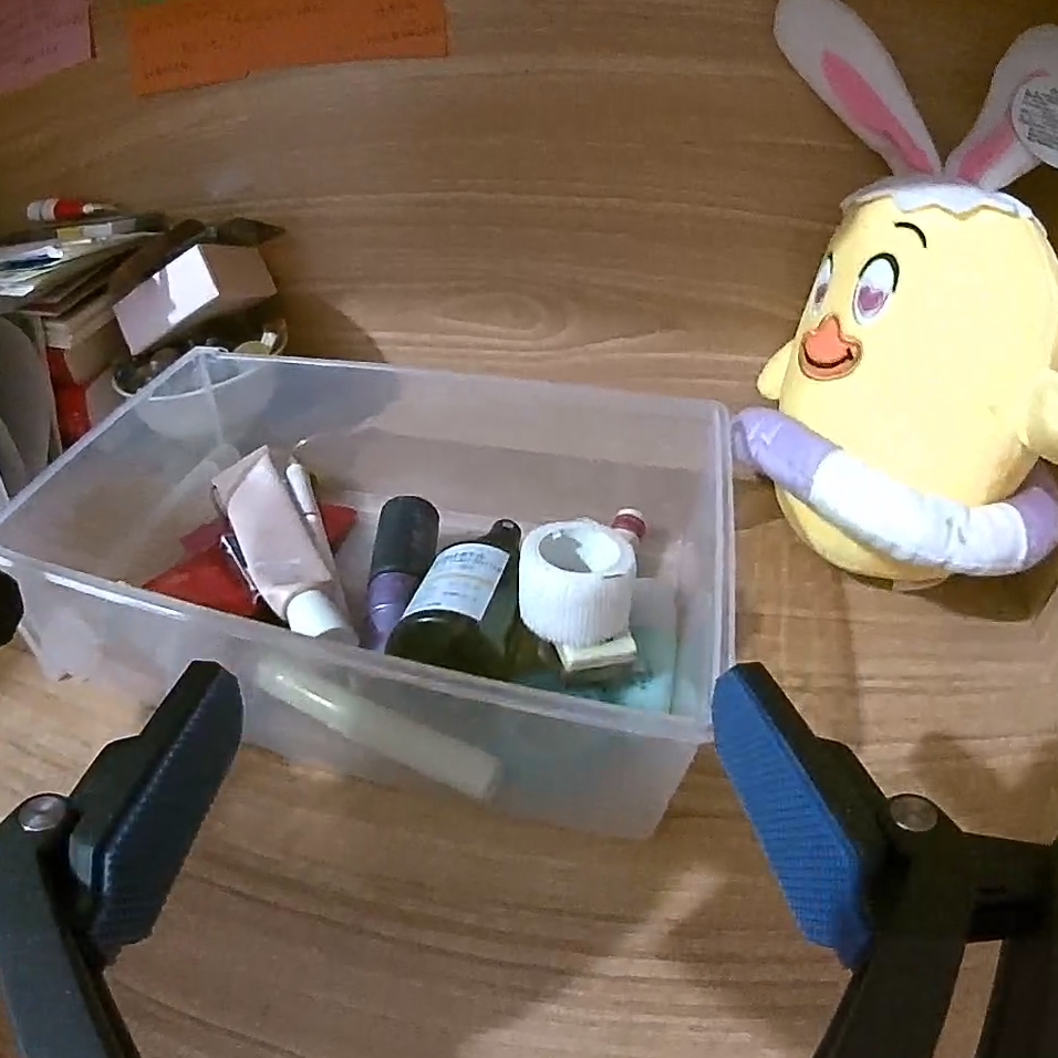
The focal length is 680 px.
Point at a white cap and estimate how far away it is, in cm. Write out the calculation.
Position in the image: (580, 580)
Opposite edges: (578, 520), (578, 645)
Size in the image = 645 − 520 = 125 px
Actual size ≈ 4.2 cm
Depth = focal length × actual size ÷ size in the image = 680 × 4.2 ÷ 125 = 22.8 cm
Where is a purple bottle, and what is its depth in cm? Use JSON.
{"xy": [401, 561], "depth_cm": 26.6}
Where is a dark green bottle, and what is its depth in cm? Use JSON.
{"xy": [467, 608], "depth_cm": 21.9}
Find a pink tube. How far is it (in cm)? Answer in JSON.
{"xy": [276, 546], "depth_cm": 27.6}
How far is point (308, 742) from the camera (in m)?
0.212
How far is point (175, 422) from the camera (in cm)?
31.2
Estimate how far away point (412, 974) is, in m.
0.162
